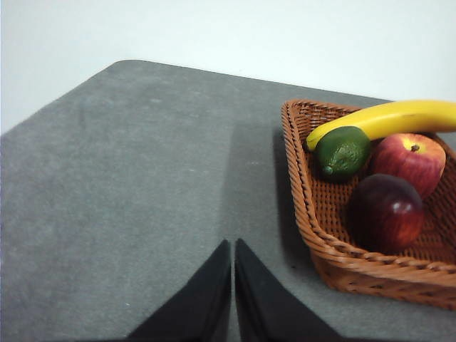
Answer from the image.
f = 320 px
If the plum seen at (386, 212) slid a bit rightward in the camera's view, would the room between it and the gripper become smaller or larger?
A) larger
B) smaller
A
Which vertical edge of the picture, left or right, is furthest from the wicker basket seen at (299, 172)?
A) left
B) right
A
